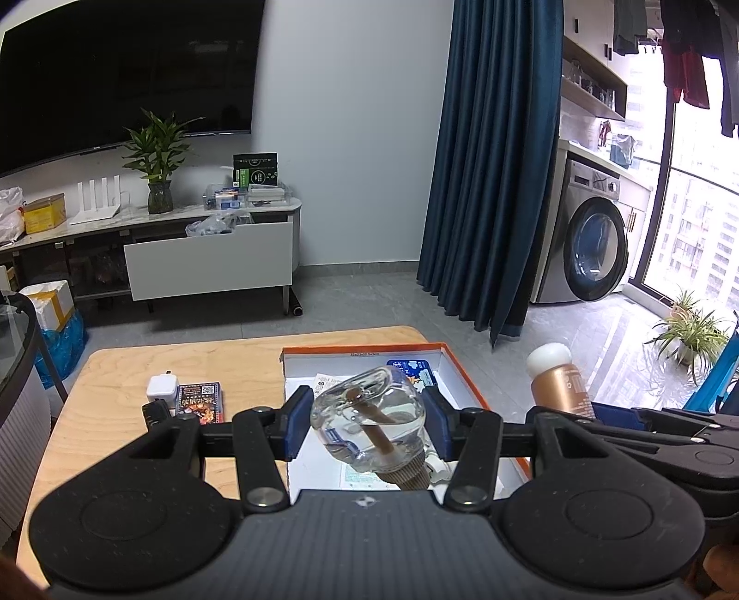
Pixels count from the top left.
Comparing point [402, 163] with point [222, 129], the nearer to the camera is point [222, 129].
The distance between the camera and point [441, 99] comes out to 1.5 meters.
The camera is separated from point [373, 314] by 1.5 meters.
Point [319, 284] sits 1.7 meters from the camera.
Relative to the camera, point [370, 198] sits at a depth of 1.7 meters.
In camera coordinates, point [459, 233] has a depth of 1.4 meters.
